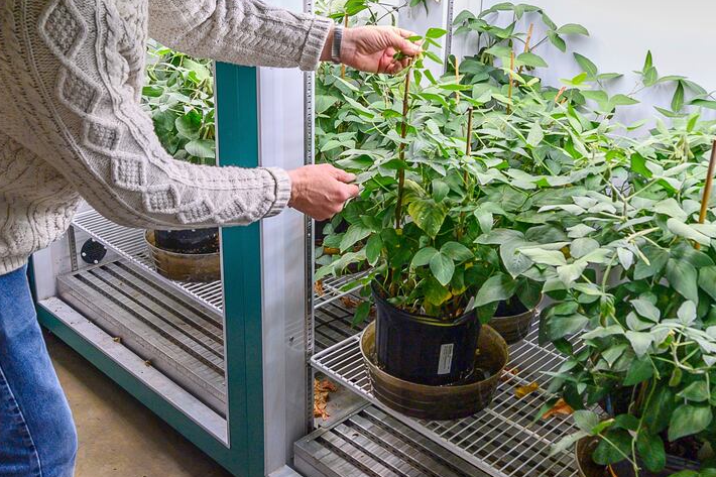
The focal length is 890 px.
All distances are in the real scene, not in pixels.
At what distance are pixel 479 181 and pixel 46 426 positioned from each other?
877 mm

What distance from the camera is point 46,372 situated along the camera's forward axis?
1396 millimetres

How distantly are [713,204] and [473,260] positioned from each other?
409 mm

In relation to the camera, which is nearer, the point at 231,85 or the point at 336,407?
the point at 231,85

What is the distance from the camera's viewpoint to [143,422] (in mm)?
2374

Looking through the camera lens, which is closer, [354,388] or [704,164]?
[704,164]

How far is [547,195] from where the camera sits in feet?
5.18

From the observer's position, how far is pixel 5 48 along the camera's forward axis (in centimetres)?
98

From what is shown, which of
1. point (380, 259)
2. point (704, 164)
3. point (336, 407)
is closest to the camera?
point (704, 164)

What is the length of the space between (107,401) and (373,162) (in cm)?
116

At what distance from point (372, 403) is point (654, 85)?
3.04ft

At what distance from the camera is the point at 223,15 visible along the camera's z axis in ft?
4.69

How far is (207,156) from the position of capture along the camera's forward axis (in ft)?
6.96

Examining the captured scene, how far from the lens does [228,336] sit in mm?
1918

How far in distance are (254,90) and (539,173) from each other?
0.55m

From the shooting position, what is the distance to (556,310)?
4.80 feet

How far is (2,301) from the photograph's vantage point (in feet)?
4.22

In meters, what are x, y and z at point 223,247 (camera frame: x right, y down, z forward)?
(-0.29, 0.02, 1.86)

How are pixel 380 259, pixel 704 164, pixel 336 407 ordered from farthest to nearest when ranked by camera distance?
pixel 336 407, pixel 380 259, pixel 704 164

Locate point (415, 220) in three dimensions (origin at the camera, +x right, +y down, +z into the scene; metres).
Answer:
(0.10, -0.03, 1.69)

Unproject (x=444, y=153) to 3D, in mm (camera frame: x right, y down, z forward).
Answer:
(155, -160, 1706)

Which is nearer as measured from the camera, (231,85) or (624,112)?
(231,85)

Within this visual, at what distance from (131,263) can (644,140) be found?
62.5 inches
